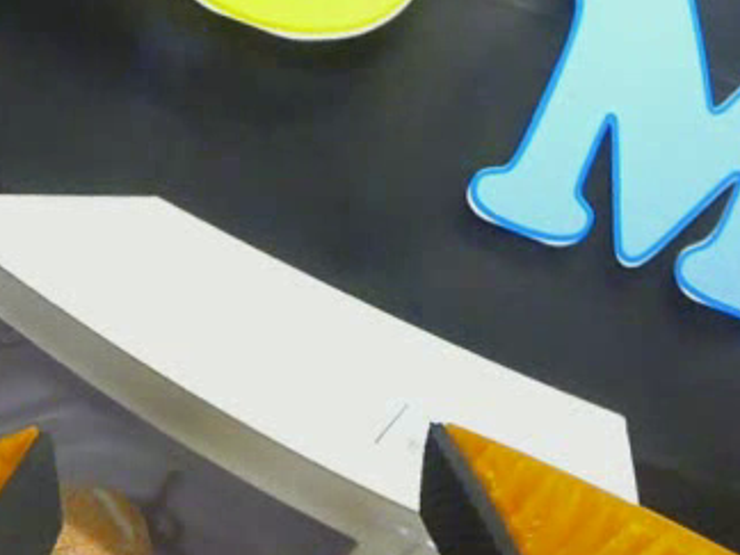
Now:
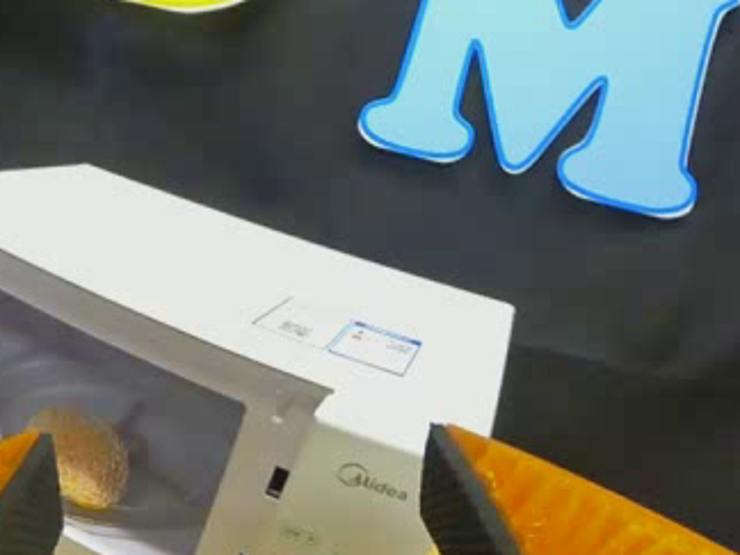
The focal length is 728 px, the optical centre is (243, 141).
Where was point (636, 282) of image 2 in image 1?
[734, 394]
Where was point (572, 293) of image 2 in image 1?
[668, 401]
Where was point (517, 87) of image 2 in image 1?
[648, 173]
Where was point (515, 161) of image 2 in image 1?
[632, 252]
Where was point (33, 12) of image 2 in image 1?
[116, 16]
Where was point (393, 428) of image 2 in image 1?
out of view
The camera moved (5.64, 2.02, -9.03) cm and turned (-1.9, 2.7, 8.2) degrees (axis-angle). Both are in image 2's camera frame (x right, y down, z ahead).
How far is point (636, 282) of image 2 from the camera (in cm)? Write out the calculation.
Same point in image 1: (734, 394)
Lens distortion: too large to triangulate
Depth ≈ 62.1 cm
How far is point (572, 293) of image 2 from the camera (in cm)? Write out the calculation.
Same point in image 1: (668, 401)
Lens distortion: too large to triangulate
Depth ≈ 64.3 cm
